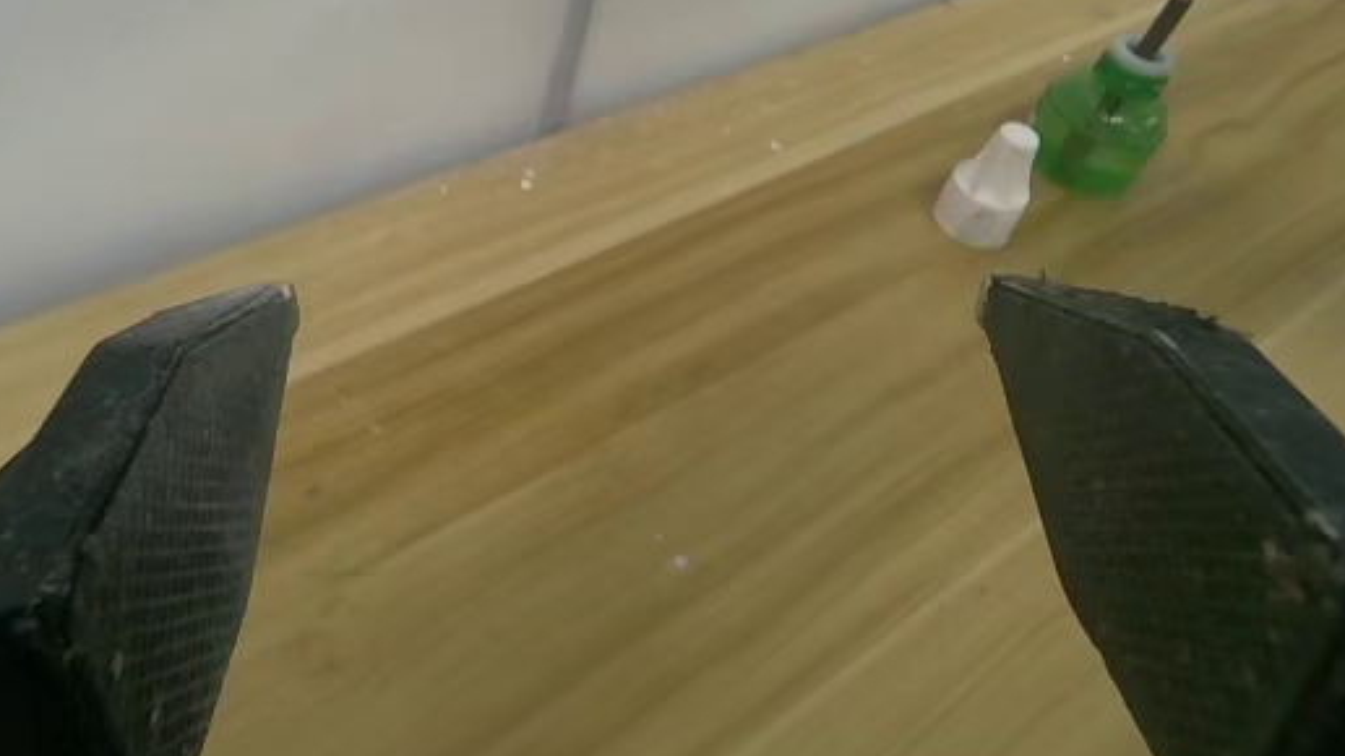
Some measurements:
Sanity check: how long is the small white cap located at [989, 191] really? Judging from the image, the small white cap located at [989, 191] is about 4 cm long.
Tell me if the small white cap located at [989, 191] is wider than 4 cm. No
